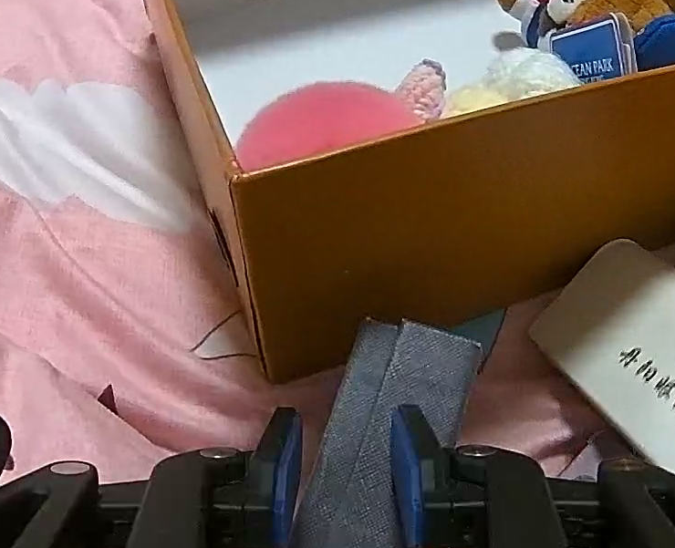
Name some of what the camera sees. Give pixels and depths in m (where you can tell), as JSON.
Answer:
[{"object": "pink fuzzy ball", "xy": [319, 128], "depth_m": 0.220}, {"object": "orange box", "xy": [529, 237], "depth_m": 0.218}, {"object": "grey folded case", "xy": [379, 456], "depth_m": 0.156}, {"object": "pale knitted toy", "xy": [506, 82]}]

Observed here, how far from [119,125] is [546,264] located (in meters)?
0.197

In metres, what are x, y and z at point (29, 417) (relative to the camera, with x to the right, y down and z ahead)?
(-0.086, 0.040, 0.174)

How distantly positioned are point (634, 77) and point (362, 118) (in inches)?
3.56

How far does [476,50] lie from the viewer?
337 millimetres

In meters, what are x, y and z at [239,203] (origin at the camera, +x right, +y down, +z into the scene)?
(-0.022, -0.016, 0.153)

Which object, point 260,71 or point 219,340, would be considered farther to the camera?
point 260,71

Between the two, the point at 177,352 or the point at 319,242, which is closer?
the point at 319,242

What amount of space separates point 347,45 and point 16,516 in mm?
298

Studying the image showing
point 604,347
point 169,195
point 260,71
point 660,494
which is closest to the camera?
point 660,494

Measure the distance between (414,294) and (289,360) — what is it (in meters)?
0.047

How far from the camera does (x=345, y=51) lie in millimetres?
334

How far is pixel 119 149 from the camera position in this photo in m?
0.288

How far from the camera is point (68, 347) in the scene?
0.226 m

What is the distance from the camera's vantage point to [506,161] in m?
0.178

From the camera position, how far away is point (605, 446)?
0.223 m

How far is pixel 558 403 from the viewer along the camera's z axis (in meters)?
0.236

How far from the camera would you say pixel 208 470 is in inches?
4.12
